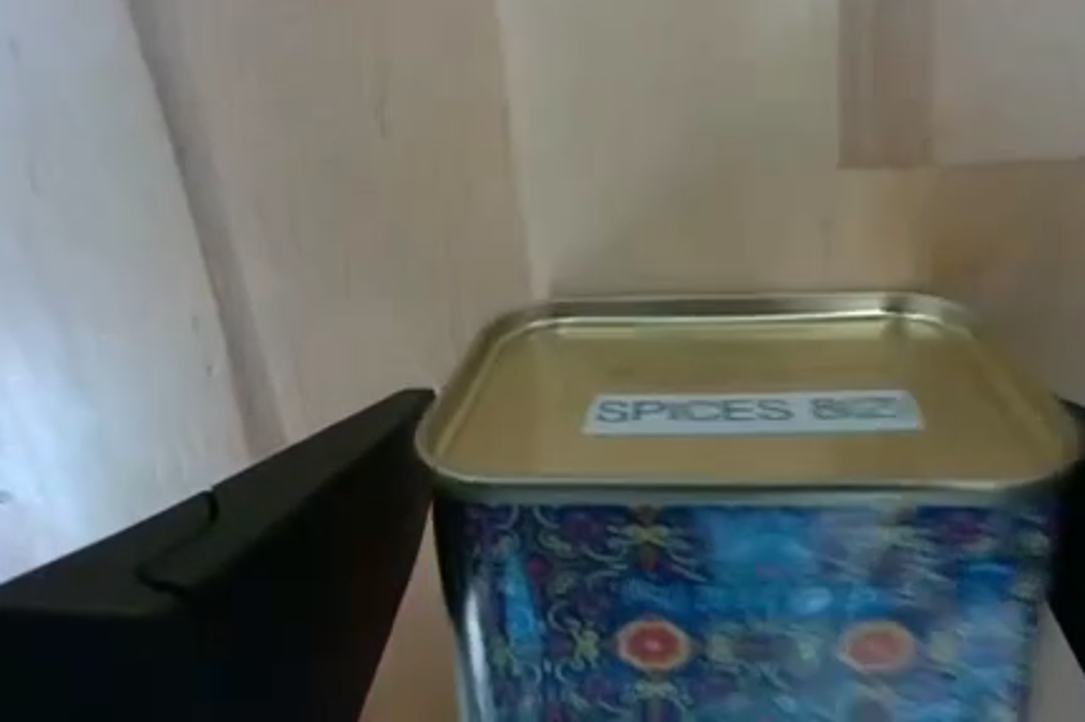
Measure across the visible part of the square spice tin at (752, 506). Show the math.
Actual size ≈ 6.3 cm
Edges: (434, 506), (1056, 506)
Size in the image = 1056 − 434 = 622 px
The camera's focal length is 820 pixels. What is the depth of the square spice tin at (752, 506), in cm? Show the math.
Distance from the camera = focal length × actual size / size in the image = 820 × 6.3 / 622 = 8.3 cm
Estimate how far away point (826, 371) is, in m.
0.10
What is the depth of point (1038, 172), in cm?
10.7
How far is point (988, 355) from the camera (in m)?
0.10
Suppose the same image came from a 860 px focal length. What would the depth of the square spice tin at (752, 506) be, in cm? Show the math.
Distance from the camera = focal length × actual size / size in the image = 860 × 6.3 / 622 = 8.7 cm
